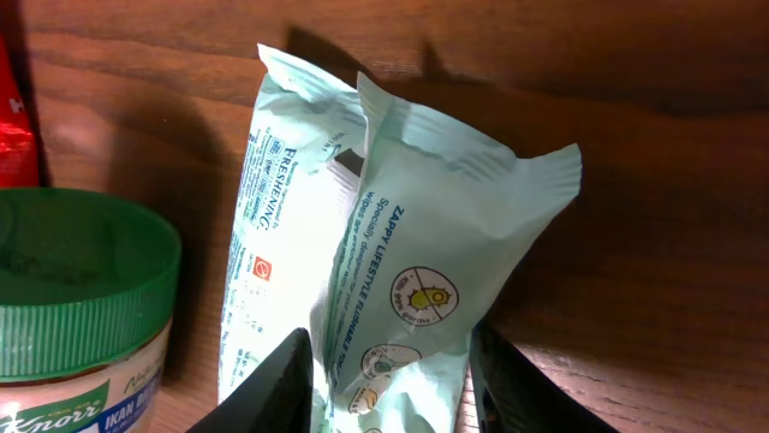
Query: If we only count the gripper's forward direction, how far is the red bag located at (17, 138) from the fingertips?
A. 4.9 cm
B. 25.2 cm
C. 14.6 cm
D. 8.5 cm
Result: D. 8.5 cm
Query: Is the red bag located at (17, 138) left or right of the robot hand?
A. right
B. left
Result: B. left
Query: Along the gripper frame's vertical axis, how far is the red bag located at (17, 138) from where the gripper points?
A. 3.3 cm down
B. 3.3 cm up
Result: B. 3.3 cm up
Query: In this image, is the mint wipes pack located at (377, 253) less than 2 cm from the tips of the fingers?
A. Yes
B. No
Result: B. No
